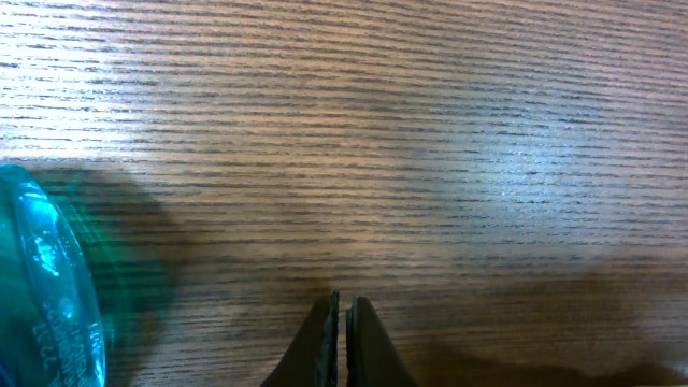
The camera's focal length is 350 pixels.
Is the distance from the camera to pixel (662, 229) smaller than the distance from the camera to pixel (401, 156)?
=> No
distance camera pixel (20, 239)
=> 8.5 cm
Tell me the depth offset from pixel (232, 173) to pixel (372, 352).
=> -2.9 cm
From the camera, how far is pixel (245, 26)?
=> 8.8 cm
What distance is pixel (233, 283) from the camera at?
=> 9.9 cm
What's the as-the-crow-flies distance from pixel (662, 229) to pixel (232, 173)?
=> 14.9 cm
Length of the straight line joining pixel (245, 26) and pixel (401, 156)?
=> 5.4 cm
